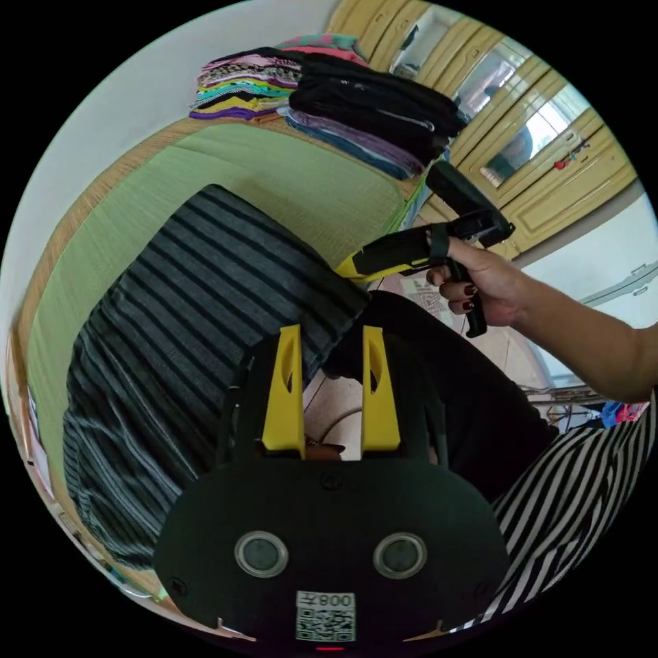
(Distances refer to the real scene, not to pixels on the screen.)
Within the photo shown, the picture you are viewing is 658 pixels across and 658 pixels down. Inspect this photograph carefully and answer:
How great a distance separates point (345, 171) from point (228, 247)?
333 millimetres

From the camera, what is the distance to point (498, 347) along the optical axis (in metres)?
1.105

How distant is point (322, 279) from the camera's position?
18.5 cm

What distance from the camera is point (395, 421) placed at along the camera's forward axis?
0.068 metres

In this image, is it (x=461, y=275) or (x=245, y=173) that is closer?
(x=461, y=275)

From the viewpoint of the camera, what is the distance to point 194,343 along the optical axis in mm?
164

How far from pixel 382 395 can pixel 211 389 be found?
0.530 feet

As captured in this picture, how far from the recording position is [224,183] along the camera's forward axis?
25.7 centimetres

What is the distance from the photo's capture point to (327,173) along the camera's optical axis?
0.318 meters

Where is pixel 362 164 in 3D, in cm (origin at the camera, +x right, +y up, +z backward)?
(7.3, 41.7, -35.9)

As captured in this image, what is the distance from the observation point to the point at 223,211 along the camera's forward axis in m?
0.188

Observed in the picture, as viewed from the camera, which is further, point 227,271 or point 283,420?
point 227,271

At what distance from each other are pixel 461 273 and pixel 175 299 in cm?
30.6

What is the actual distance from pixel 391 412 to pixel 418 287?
106.5 centimetres

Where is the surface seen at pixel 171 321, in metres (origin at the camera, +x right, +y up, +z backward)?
(-0.173, 0.015, -0.163)

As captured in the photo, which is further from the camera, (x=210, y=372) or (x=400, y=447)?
(x=210, y=372)

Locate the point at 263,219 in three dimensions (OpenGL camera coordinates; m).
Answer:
(-0.079, 0.131, -0.189)

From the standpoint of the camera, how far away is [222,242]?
188 mm

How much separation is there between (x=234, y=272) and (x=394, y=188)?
397 mm

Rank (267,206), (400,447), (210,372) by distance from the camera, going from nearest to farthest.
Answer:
(400,447) < (210,372) < (267,206)

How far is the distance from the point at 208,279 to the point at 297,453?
201 millimetres

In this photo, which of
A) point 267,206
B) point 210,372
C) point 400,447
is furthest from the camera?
point 267,206

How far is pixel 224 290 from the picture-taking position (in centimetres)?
18.2
